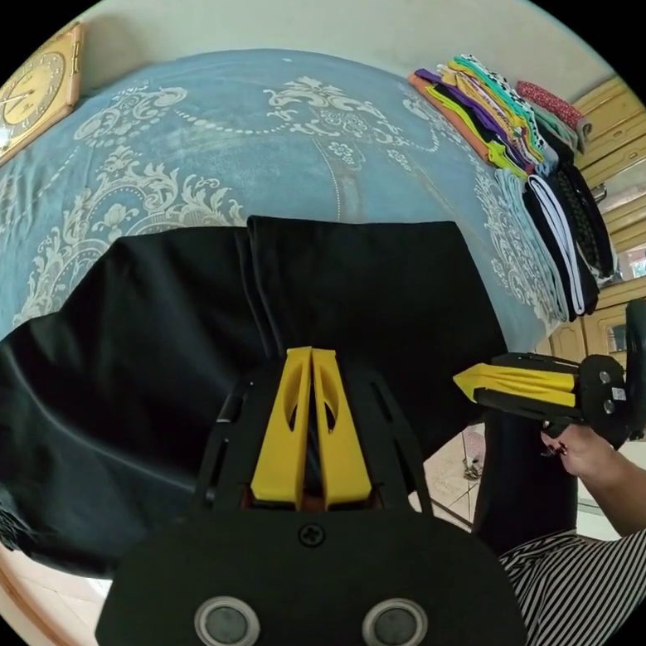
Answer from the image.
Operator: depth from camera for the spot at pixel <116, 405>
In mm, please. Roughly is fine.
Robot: The spot at pixel <116, 405> sits about 155 mm away.
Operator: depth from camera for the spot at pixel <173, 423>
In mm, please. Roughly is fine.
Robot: The spot at pixel <173, 423> sits about 173 mm away.
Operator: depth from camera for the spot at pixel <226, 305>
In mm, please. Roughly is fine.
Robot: The spot at pixel <226, 305> sits about 211 mm away.
